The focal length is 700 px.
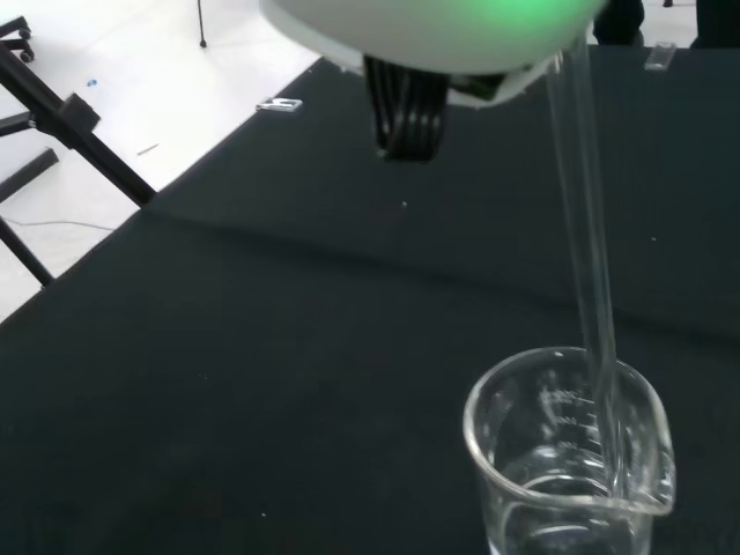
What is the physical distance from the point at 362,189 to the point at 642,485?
364 mm

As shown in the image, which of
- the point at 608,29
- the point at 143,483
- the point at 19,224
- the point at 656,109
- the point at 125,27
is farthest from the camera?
the point at 125,27

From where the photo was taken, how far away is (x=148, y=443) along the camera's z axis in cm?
40.6

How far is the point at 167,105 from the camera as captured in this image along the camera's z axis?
100.33 inches

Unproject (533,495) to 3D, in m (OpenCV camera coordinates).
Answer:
(0.052, 0.070, 0.229)

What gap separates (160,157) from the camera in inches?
89.67

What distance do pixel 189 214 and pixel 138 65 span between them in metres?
2.559

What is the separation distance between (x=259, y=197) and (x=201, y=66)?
236.5 centimetres

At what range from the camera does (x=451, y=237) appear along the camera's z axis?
493 millimetres

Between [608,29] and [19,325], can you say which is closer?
[19,325]

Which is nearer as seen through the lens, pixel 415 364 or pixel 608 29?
pixel 415 364

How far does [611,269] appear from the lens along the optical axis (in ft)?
1.442

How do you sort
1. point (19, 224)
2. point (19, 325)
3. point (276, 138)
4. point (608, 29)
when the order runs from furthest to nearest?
point (19, 224)
point (608, 29)
point (276, 138)
point (19, 325)

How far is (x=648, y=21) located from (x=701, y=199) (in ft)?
6.845

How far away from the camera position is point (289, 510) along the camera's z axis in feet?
1.166

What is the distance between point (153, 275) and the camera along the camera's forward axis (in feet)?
1.725

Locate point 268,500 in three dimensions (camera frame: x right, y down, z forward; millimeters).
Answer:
(-53, 113, 362)

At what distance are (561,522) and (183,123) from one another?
2372 mm

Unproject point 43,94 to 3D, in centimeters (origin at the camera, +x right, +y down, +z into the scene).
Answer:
(-26.6, -14.9, 57.6)

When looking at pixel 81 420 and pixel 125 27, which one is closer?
pixel 81 420

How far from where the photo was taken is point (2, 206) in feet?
7.234

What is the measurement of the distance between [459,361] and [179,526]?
0.568 feet

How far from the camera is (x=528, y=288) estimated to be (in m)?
0.441
